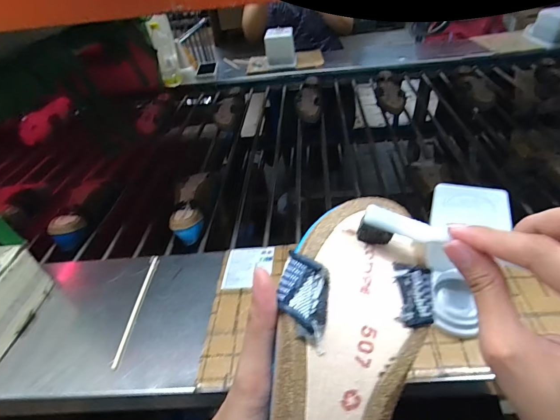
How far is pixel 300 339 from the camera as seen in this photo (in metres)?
0.176

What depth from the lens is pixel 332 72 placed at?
1.392 meters

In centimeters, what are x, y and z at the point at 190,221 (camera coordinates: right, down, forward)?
(-17.6, 2.3, 71.6)

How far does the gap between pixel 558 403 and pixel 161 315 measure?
0.496m

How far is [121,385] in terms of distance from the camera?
1.521 feet

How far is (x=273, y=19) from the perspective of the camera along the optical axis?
63.30 inches

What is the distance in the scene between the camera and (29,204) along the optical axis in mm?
910

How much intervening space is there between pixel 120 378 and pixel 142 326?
0.075m

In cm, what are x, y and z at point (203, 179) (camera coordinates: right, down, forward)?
(-17.4, -7.0, 81.9)

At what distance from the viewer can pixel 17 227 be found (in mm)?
832

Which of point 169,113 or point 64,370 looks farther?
point 169,113

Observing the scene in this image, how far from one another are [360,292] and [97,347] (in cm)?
46.7

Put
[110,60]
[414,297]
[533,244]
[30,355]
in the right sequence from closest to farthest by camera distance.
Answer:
[533,244] → [414,297] → [30,355] → [110,60]

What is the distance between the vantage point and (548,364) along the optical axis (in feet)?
0.497

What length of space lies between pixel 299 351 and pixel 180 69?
4.684 ft

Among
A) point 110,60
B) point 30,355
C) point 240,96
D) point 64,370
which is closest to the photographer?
point 64,370

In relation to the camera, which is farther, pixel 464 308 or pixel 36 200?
pixel 36 200

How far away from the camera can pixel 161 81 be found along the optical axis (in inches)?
54.66

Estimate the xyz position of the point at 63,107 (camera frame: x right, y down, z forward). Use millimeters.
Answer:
(-785, -374, 1339)

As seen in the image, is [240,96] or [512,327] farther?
[240,96]

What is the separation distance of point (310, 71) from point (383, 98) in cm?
41.4

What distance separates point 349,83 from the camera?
134.1cm

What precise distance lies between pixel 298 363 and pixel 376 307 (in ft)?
0.170
